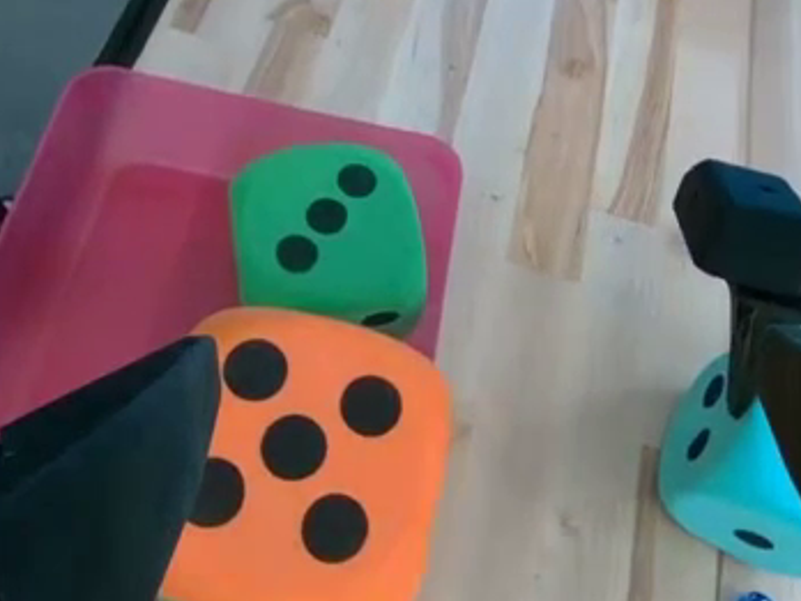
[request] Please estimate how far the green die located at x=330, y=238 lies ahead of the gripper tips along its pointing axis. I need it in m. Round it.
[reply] 0.20 meters.
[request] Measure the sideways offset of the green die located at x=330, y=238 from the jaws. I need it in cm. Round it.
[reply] Left 5 centimeters.
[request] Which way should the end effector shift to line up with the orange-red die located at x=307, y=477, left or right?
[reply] Left.
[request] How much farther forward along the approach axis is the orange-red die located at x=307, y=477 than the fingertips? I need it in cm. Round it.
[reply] 6 centimeters.
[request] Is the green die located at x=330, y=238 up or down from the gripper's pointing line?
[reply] Down.
